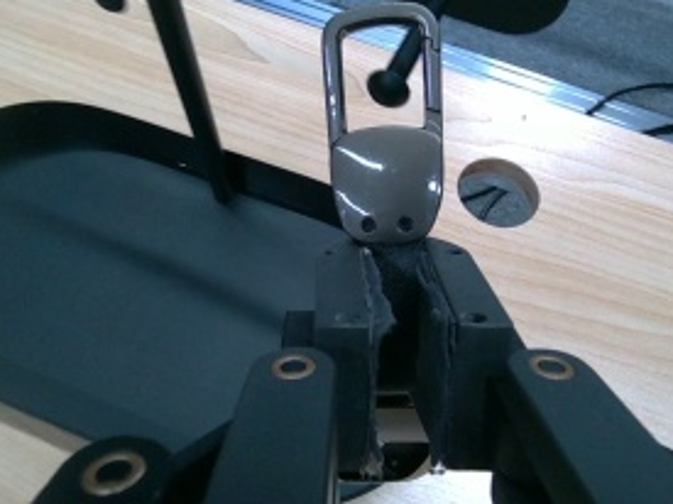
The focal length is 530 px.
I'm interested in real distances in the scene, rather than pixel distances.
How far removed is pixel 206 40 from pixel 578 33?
122.1 centimetres

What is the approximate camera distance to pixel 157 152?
0.311 m

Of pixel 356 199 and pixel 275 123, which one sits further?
pixel 275 123

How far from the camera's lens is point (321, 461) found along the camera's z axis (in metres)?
0.056

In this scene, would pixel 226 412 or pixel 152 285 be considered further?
pixel 152 285

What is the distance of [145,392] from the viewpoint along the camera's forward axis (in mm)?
254

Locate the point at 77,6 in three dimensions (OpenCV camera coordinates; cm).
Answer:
(-18.4, -17.5, 37.8)

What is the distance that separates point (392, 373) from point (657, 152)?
0.321m

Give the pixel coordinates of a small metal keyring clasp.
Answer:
(385, 143)

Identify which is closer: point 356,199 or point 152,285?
point 356,199

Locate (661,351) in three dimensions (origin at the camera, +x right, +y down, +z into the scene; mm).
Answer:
(171, 52, 275)

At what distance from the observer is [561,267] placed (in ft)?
0.968

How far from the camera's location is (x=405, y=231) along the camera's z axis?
0.371 feet

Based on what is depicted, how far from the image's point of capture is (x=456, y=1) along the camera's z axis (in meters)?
0.110

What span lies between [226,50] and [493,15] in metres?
0.277

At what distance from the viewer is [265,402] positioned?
0.065m

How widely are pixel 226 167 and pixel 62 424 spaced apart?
0.145m

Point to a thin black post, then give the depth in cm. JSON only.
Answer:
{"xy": [184, 84], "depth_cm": 21.9}

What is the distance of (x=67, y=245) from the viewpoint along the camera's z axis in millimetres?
288
